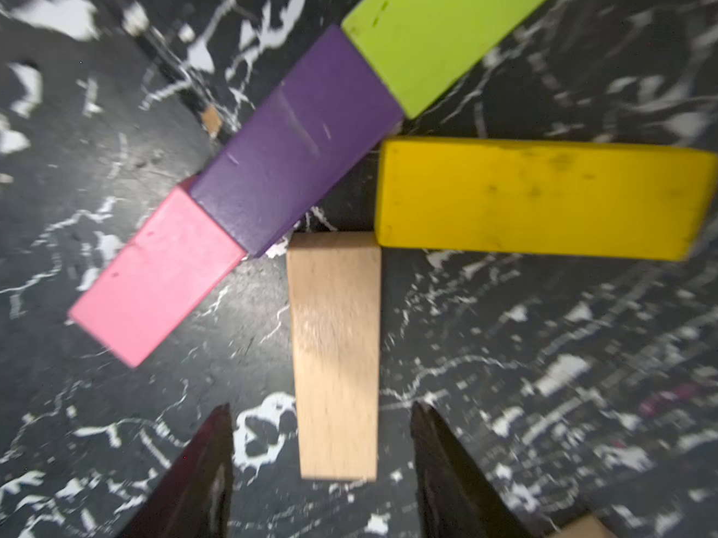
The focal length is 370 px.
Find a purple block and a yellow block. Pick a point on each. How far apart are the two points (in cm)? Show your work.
Purple block: pixel (331, 111), depth ≈ 10.0 cm
Yellow block: pixel (465, 195), depth ≈ 10.5 cm
Gap across the image ≈ 4.4 cm
Depth gap = 10.5 - 10.0 = 0.5 cm
Straight-line distance = √(gap across the image² + depth gap²) = √(4.4² + 0.5²) = 4.4 cm
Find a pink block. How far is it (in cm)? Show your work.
Pixel: (178, 256)
Edges: (123, 248), (190, 310)
Size in pixels = √((190 - 123)² + (310 - 248)²) = 91 px
Actual size ≈ 2.8 cm
Distance from the camera = focal length × actual size / size in pixels = 370 × 2.8 / 91 = 11.4 cm
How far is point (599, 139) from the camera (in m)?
0.113
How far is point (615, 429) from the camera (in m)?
0.145
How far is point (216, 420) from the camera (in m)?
0.090
